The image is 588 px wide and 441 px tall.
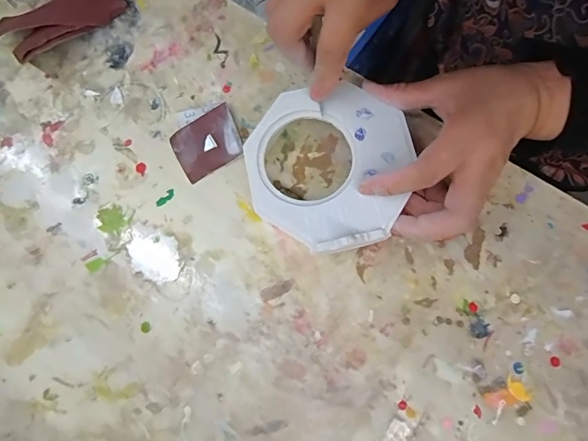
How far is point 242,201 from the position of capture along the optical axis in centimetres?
32.6

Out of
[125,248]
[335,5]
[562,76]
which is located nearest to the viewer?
[335,5]

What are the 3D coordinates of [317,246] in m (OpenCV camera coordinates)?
(0.016, 0.015, 0.280)

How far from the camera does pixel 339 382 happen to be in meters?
0.30

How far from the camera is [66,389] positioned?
318 millimetres

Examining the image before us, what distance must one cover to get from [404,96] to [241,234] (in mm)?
155

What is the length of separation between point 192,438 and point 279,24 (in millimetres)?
273

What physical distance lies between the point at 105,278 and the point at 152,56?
0.602 feet

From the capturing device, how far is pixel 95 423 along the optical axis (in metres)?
0.31

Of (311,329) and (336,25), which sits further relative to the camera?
(311,329)

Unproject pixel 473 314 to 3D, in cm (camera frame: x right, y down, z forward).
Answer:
(12.6, 6.3, 30.2)

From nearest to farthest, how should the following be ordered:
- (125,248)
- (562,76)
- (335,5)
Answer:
(335,5) < (562,76) < (125,248)

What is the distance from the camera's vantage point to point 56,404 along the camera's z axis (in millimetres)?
317

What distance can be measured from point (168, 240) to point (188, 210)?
26 mm

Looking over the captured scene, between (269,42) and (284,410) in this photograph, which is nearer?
(284,410)

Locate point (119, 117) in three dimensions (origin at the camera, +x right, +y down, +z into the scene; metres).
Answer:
(-0.142, -0.086, 0.346)

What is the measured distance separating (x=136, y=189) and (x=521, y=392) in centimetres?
30.8

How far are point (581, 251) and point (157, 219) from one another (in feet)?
1.02

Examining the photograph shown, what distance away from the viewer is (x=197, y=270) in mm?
321

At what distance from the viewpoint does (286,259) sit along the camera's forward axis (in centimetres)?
31.8

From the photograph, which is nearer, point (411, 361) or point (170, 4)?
point (411, 361)

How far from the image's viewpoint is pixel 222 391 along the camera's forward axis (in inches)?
12.21

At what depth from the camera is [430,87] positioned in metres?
0.28
